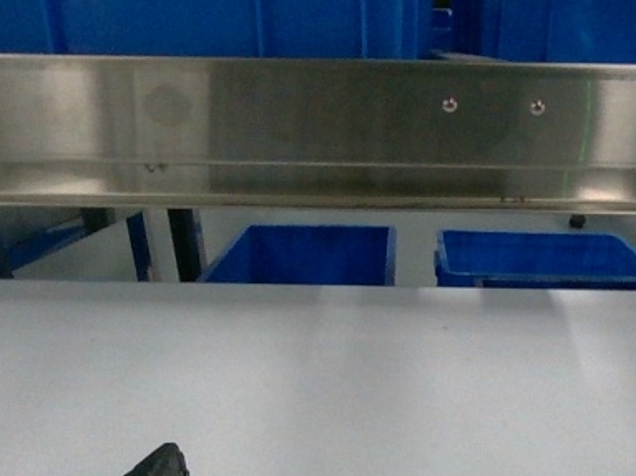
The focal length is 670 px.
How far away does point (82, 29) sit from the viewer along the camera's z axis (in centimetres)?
47.1

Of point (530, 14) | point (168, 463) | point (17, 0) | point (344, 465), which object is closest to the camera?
point (168, 463)

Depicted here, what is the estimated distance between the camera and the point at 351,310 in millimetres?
518

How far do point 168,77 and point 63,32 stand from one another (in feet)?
0.251

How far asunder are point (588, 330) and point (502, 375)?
0.092 metres

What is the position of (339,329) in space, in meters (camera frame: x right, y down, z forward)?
(0.016, 0.068, 0.495)

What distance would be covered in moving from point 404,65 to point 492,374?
20.8cm

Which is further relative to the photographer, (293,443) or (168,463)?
(293,443)

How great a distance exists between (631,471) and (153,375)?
1.000 ft

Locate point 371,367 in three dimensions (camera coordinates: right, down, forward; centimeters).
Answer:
(3.6, 8.8, 45.0)

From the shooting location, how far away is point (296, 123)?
0.456 m

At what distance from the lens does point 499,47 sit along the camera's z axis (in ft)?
3.035

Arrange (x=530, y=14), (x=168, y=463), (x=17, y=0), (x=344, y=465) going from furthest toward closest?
(x=530, y=14) → (x=17, y=0) → (x=344, y=465) → (x=168, y=463)

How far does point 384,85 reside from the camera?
0.439 metres

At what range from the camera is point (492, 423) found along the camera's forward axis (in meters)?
0.390

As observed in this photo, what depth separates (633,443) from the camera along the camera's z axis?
0.366 meters

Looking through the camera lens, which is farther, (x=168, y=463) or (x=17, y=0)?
(x=17, y=0)

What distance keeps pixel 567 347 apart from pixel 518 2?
0.598 meters

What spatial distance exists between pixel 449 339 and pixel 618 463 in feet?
0.507

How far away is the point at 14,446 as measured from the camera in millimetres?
400

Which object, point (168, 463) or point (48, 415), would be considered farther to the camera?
point (48, 415)

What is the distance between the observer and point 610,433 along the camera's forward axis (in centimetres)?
37.5

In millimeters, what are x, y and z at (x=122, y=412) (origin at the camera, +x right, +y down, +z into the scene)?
(-119, 108, 423)
